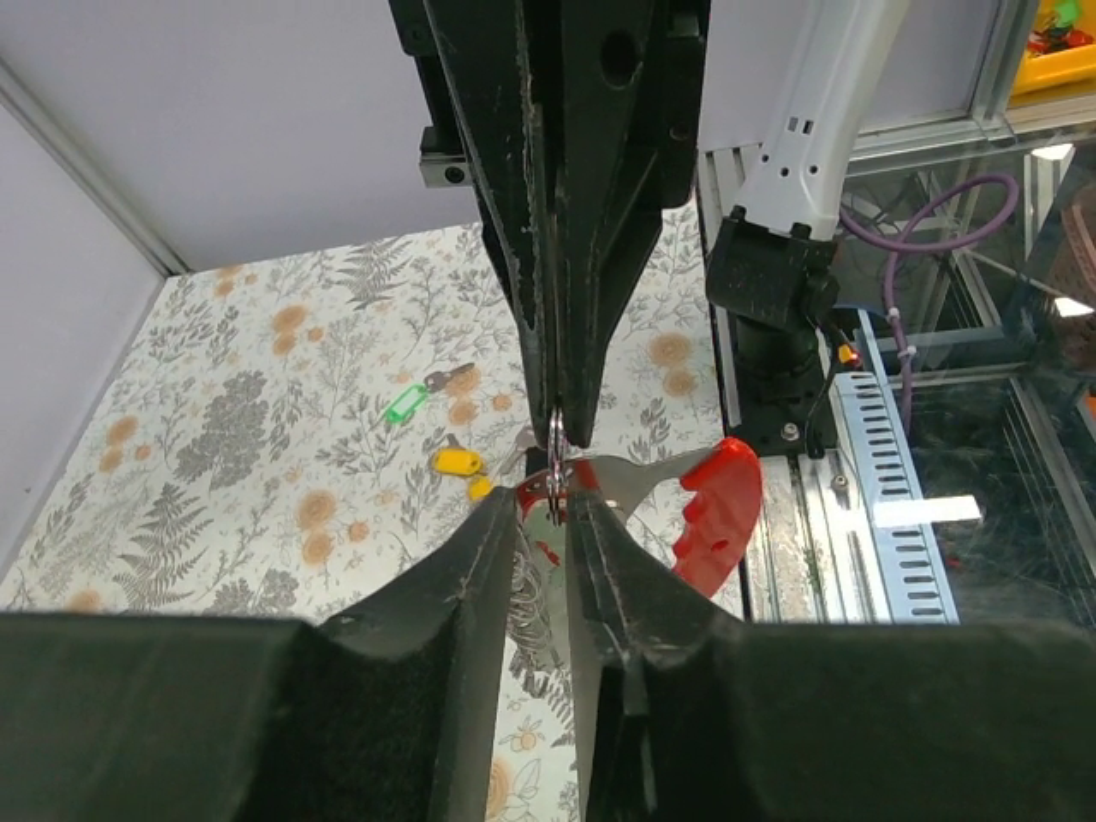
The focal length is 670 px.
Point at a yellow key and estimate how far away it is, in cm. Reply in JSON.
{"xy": [451, 461], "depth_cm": 59.4}
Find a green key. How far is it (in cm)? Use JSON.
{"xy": [408, 401], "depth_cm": 65.7}
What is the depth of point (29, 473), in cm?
72.5
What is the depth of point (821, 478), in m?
0.507
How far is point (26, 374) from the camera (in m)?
0.731
